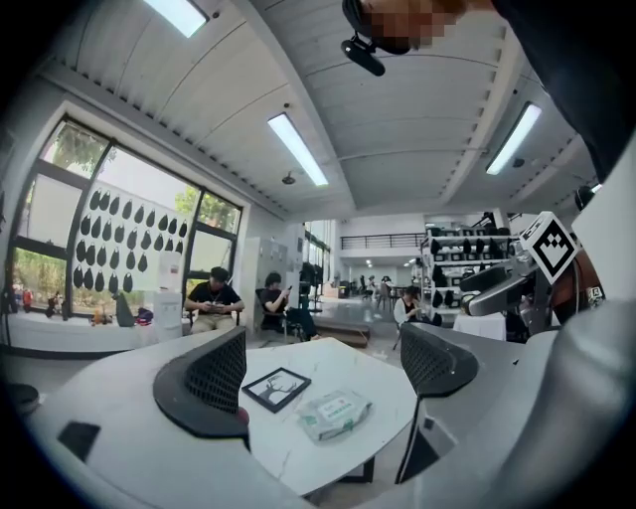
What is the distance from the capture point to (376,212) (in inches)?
127.13

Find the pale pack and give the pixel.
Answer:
(335,415)

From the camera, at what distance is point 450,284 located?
82.64 inches

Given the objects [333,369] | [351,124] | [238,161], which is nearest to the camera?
[333,369]

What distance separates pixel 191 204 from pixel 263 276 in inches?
71.75

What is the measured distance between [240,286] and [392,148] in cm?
335.5

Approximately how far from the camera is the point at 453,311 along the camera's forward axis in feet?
6.218

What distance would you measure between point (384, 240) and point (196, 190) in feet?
17.141

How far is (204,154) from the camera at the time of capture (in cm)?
171.8

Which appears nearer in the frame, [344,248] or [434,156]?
[434,156]

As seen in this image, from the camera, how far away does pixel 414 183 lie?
2.412m

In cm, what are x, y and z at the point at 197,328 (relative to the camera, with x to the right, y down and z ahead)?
(-133.2, 79.3, 121.0)

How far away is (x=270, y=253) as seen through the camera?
9.432 ft

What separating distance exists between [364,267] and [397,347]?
3399 mm

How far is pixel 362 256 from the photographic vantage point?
5.073 m

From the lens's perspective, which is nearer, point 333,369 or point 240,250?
point 333,369

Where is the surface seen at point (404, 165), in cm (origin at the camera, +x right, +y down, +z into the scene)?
(129.6, -140.6, 202.0)

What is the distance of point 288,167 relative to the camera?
224.4 cm
